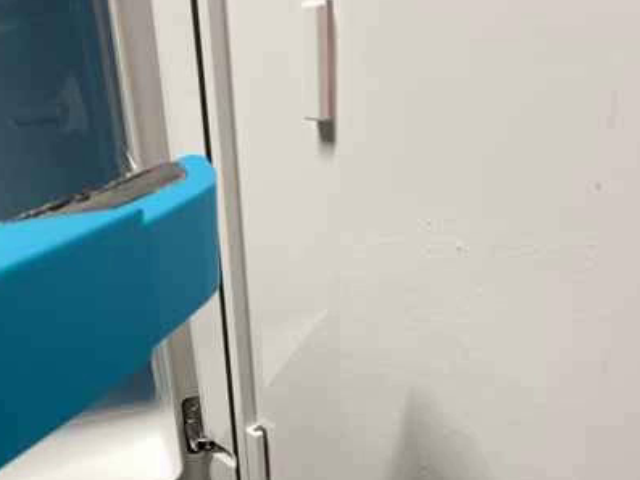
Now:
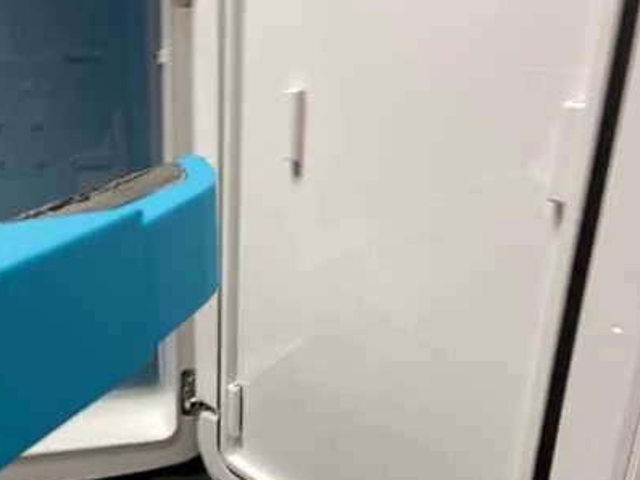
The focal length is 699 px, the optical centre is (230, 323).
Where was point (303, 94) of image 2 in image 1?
[331, 8]
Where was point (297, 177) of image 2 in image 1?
[326, 143]
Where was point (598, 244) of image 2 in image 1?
out of view
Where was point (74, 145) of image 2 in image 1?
[15, 95]
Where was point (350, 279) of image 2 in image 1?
[429, 304]
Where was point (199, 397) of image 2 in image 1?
[208, 434]
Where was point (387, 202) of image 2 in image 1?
[497, 186]
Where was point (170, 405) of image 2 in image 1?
[171, 440]
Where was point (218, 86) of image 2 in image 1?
[192, 3]
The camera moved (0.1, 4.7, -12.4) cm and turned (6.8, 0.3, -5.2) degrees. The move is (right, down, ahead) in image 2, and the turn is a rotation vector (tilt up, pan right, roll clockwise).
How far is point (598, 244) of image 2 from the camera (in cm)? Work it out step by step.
In image 1: out of view, so can't triangulate
Depth ≈ 23.9 cm
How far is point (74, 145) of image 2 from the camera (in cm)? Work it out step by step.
In image 1: (15, 95)
Lens distortion: small
Corrected for the turn = (15, 95) rotated by (-6.8, -0.3, 5.2) degrees = (35, 166)
Parallax in x = 35 - 74 = -39 px
Pixels from centre = 35 - 230 = -195 px
Depth = (focal length × move right - pixels from centre × move ahead) / parallax = (699 × 0.1 - (-195) × (-12.4)) / (-39) = (69.9 - 2418) / (-39) = -2348.1 / (-39) = 60.2 cm
